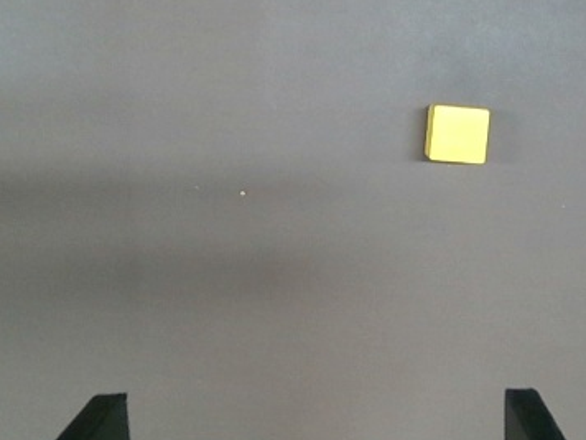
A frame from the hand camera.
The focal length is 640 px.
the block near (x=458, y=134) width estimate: 5.5 centimetres.
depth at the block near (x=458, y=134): 56.8 centimetres.
